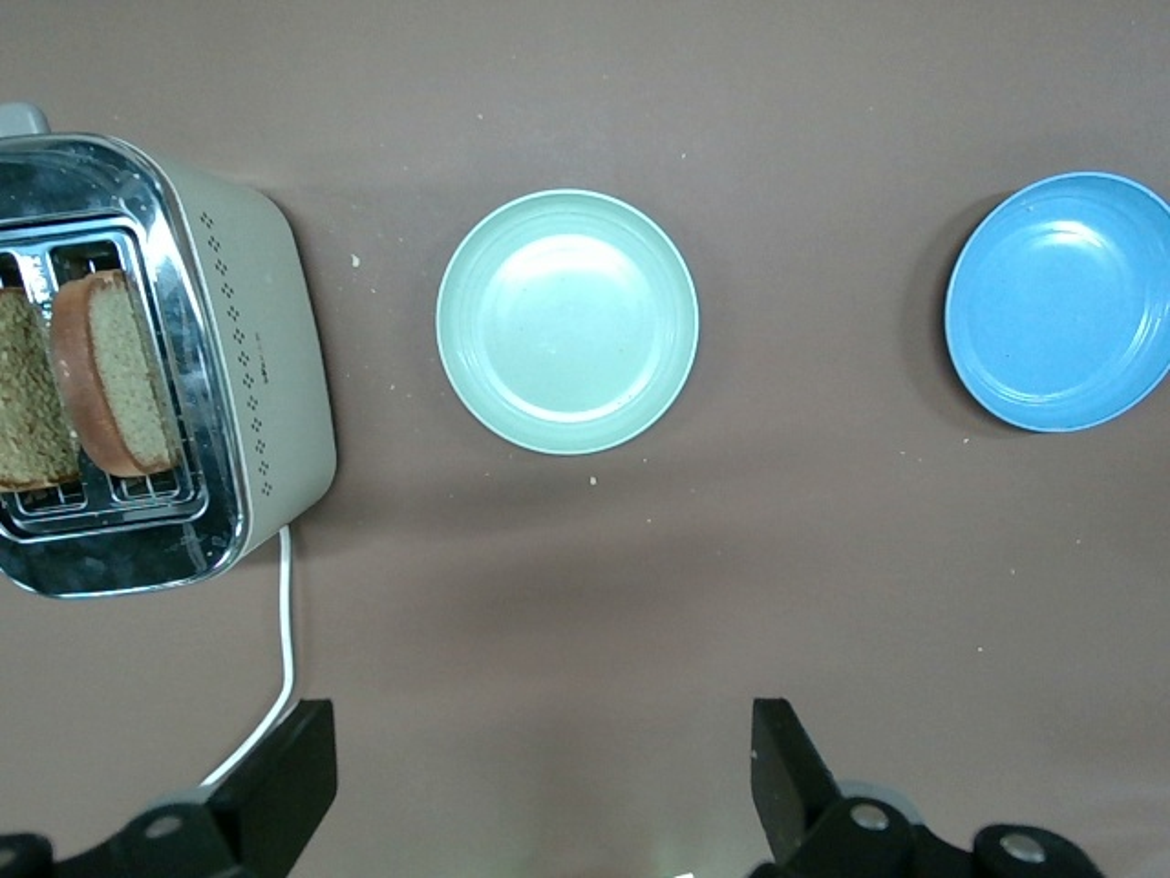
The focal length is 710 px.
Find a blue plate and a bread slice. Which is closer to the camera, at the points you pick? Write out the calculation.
Blue plate: at (1057, 297), depth ~ 56.0 cm
Bread slice: at (103, 361), depth ~ 33.8 cm
Comparison: 33.8 < 56.0
Closer: bread slice
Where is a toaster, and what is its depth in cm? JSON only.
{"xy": [205, 247], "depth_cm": 39.0}
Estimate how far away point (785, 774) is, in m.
0.12
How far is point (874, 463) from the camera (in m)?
0.59
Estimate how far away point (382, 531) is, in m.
0.58
